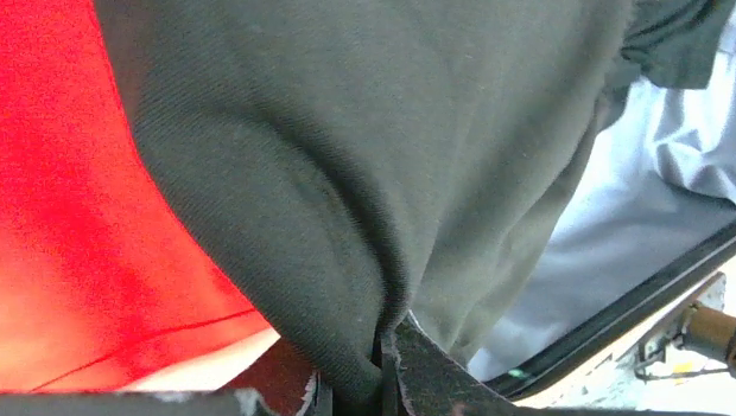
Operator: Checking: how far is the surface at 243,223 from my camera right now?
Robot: Roughly 9.2cm from the viewpoint.
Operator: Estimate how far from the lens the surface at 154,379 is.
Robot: Roughly 24.9cm from the viewpoint.
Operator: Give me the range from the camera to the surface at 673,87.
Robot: 44.9cm from the camera.
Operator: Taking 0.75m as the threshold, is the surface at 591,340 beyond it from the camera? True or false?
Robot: false
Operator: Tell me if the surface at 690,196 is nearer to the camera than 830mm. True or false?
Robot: true
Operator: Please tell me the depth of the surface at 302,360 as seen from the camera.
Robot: Depth: 8.9cm.
